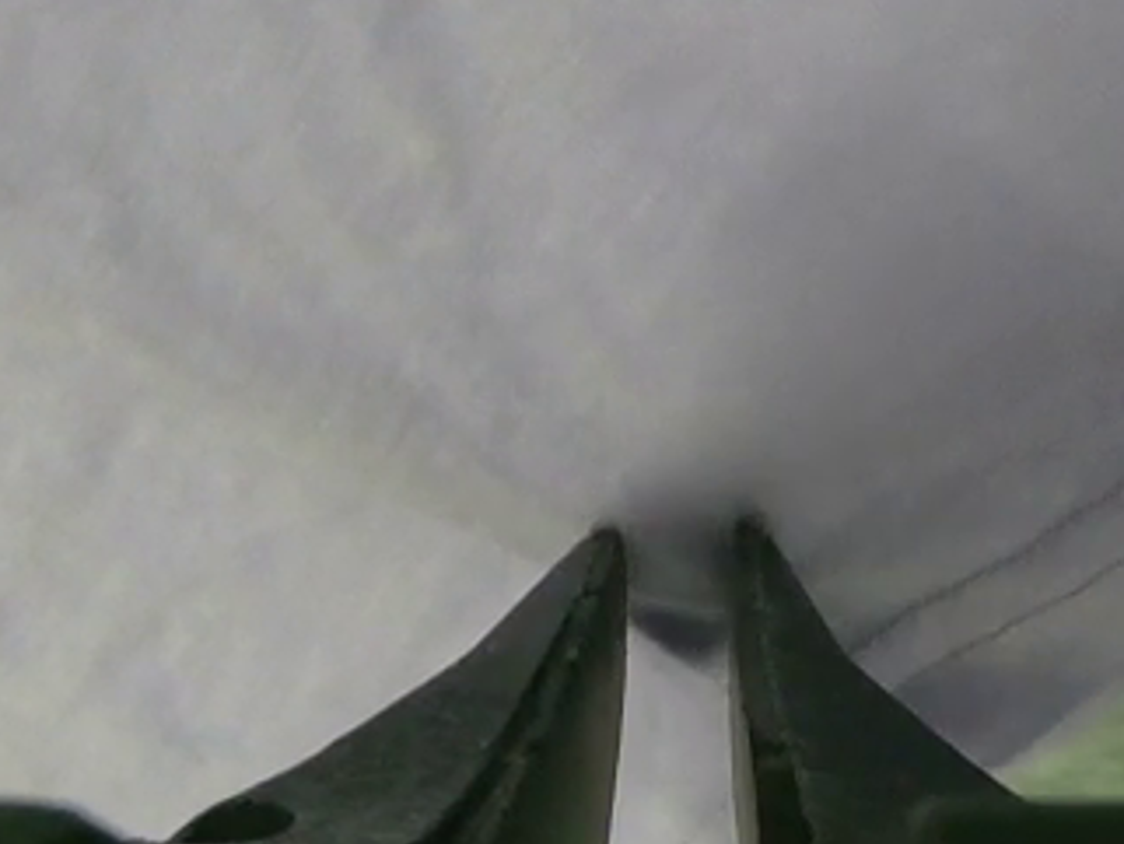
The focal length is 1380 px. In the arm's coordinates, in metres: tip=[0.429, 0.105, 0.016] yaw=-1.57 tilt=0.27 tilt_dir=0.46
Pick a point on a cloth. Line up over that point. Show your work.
Cloth: at (288, 89)
Where the gripper would land: (678, 553)
Offset right in the picture ≈ -0.034 m
Offset up in the picture ≈ 0.053 m
Picture right, in the arm's axes = (cos(yaw), sin(yaw)) = (cos(-1.57), sin(-1.57)) = (0.001, -1.000)
Picture up, in the arm's axes = (-sin(yaw), cos(yaw)) = (1.000, 0.001)
Move = offset right × picture right + offset up × picture up = -0.034 × (0.001, -1.000) + 0.053 × (1.000, 0.001) = (0.053, 0.034) m
Target = tip + move = (0.429, 0.105) + (0.053, 0.034) = (0.482, 0.139) m
Length of the move = √(0.053² + 0.034²) = 0.063 m
Lined up to begin with (within 0.02 m)? 0.063 ≥ 0.02, so no
